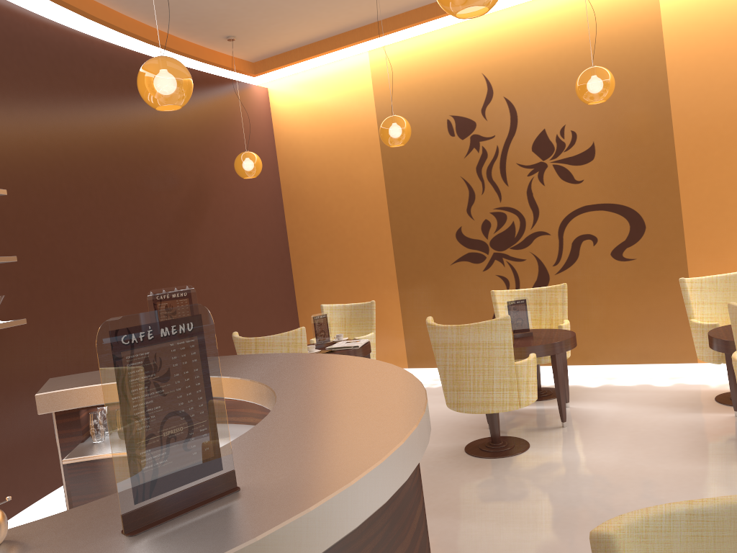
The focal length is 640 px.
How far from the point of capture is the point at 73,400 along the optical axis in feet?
10.0

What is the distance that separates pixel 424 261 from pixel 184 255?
268 cm

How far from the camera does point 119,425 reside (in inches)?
48.3

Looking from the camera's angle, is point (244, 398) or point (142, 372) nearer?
point (142, 372)

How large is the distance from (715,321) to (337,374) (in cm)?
417

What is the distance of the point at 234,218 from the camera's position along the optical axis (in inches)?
294

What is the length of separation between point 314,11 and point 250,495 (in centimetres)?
594

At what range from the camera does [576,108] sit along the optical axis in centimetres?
639

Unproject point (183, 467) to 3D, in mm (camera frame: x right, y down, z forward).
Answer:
(-381, 395, 1318)

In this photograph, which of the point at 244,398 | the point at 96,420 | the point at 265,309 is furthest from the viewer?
the point at 265,309

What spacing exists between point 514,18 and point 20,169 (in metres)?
4.88

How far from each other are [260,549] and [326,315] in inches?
203

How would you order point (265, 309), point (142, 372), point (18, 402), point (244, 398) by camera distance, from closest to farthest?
point (142, 372), point (244, 398), point (18, 402), point (265, 309)

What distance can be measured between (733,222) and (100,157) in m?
5.75

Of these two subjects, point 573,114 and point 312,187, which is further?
point 312,187

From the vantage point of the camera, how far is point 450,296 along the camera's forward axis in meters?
7.27

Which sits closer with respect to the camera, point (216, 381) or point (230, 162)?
point (216, 381)

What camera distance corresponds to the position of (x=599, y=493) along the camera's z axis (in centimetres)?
371

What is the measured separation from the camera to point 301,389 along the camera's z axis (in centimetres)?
236

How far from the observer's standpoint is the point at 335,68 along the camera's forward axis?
25.3 feet

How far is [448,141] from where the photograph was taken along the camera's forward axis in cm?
710

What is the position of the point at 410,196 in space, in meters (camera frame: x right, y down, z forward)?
(0.49, -0.92, 7.40)

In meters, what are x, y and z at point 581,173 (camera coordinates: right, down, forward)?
(2.14, -1.04, 6.44)
